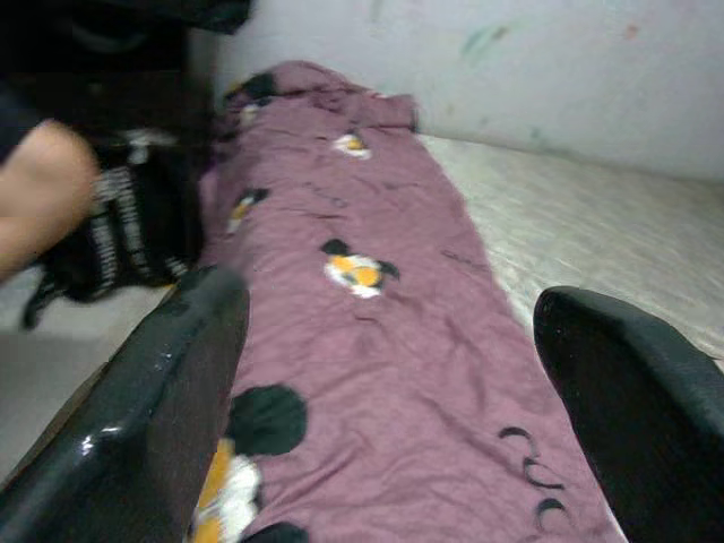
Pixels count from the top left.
Point to a dark bag. If something is missing from the image, reply "none". column 125, row 226
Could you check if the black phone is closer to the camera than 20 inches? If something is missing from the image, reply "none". none
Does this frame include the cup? no
In three-dimensional space, how far apart are pixel column 125, row 127 and pixel column 369, row 157? 19.5 inches
